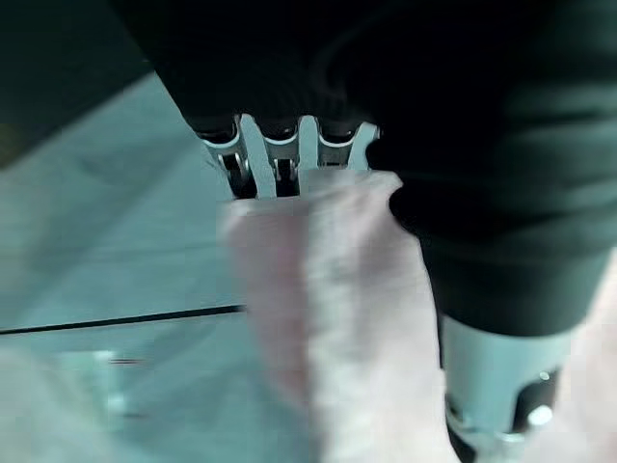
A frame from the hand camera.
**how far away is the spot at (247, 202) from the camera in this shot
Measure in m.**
0.157

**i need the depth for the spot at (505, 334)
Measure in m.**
0.074

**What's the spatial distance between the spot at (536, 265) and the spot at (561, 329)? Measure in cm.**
2.1

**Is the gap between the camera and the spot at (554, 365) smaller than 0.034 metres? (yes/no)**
no

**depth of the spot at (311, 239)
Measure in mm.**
170

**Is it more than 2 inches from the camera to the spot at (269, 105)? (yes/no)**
yes

